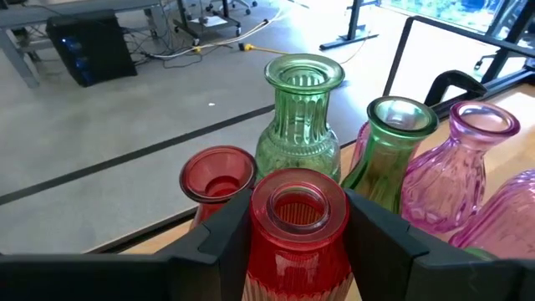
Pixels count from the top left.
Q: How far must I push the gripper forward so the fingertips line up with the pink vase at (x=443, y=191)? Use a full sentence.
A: The along-axis distance from the fingertips to the pink vase at (x=443, y=191) works out to 3.0 in.
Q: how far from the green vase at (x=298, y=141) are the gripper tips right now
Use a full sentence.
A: Distance from the claw tips to the green vase at (x=298, y=141) is estimated at 3.1 in.
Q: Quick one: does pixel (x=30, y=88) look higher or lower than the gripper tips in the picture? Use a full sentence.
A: Pixel (x=30, y=88) is higher in the picture.
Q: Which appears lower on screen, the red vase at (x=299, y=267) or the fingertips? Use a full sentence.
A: The red vase at (x=299, y=267) is lower in the image.
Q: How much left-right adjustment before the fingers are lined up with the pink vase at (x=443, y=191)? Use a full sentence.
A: The lateral move that lines the hand up with the pink vase at (x=443, y=191) is 4.5 in right.
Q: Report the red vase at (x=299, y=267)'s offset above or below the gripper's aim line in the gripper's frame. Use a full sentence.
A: In gripper coordinates, the vertical delta from the gripper's pointing axis to the red vase at (x=299, y=267) is 0.4 in down.
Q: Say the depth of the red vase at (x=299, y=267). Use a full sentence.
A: The picture puts the red vase at (x=299, y=267) at a depth of 3.4 in.
